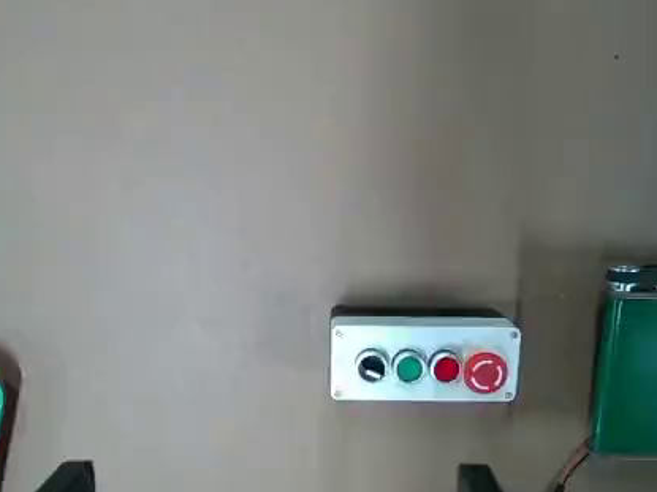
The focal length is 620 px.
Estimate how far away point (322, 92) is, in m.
0.57
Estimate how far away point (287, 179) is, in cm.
59.0
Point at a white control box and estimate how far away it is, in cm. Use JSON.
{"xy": [425, 359], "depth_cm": 55.2}
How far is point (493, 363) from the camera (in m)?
0.54
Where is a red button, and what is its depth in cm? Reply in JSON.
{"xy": [485, 367], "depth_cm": 54.0}
